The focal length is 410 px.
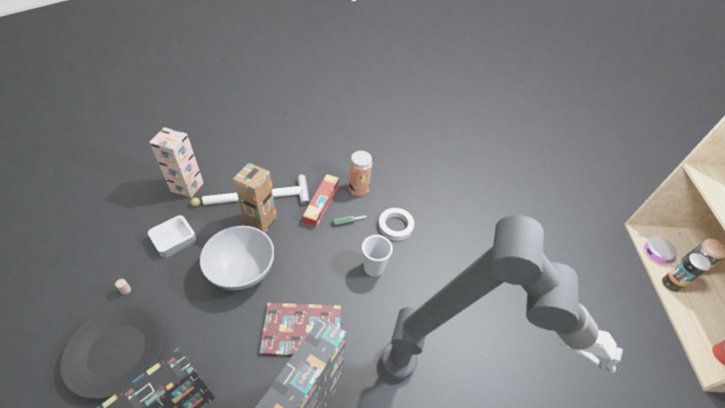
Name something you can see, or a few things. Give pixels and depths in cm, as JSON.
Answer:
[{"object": "book", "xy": [292, 325], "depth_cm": 106.4}, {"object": "cup", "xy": [376, 251], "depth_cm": 119.0}, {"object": "hammer", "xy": [277, 193], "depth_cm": 132.7}]

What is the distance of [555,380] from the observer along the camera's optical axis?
1.03 metres

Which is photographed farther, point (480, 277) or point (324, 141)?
point (324, 141)

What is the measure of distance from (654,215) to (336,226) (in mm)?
1023

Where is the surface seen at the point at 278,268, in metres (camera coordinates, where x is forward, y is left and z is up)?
(1.180, 0.241, -0.182)

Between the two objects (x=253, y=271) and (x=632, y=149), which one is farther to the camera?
(x=632, y=149)

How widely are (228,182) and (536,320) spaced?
107.0 cm

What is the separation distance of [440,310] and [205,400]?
1.911 feet

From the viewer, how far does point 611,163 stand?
1559mm

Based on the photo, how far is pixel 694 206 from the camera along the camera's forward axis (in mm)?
1282

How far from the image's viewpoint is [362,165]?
125.7cm

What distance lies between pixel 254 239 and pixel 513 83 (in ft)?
4.45

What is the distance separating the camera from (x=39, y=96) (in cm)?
157.4

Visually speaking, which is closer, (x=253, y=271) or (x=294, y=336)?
(x=294, y=336)

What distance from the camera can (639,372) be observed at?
105.9 cm

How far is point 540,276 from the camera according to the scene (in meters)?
0.56

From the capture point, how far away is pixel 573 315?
55.4cm

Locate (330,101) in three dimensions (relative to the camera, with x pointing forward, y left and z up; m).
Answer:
(1.682, 0.131, 0.420)
